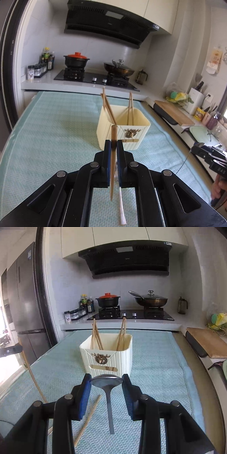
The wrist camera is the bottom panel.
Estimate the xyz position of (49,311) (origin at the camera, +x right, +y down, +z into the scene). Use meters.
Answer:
(-0.562, -0.269, 0.800)

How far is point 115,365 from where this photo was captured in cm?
31.3

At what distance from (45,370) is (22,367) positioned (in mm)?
2282

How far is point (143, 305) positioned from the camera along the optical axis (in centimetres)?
89.4

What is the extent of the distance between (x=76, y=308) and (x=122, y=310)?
1.771 feet

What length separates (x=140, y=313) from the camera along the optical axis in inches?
39.67

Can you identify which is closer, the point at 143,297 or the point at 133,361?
the point at 133,361

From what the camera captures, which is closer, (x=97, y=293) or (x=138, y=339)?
(x=138, y=339)

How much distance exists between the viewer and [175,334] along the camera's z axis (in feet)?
2.156

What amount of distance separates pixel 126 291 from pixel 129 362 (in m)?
1.091

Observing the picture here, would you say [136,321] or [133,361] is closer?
[133,361]

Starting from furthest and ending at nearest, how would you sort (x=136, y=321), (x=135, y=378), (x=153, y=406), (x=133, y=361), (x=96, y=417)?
(x=136, y=321) → (x=133, y=361) → (x=135, y=378) → (x=96, y=417) → (x=153, y=406)

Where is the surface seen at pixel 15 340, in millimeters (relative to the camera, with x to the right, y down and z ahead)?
(-2432, -44, 1822)

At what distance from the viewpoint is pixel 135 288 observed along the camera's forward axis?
3.777 ft

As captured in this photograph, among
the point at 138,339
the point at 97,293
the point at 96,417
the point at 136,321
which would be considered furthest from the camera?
the point at 97,293

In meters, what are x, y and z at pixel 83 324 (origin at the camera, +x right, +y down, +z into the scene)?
(-0.245, -0.131, 0.857)

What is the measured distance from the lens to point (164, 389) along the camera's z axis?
29.1 cm

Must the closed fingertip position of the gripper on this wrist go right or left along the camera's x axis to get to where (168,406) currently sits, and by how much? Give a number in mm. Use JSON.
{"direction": "right", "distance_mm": 52}

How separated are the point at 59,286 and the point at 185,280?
130.6cm

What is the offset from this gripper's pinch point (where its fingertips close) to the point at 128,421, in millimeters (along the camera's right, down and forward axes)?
(50, 158, 85)

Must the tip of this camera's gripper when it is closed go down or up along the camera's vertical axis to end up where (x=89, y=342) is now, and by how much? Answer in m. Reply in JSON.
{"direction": "up", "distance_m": 0.037}

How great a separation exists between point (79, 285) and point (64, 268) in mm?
330

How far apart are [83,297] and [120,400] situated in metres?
1.268

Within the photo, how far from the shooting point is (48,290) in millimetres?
722

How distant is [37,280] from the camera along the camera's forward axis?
0.676 metres

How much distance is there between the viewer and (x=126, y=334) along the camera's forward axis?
1.296ft

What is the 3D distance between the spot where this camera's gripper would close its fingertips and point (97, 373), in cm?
23.8
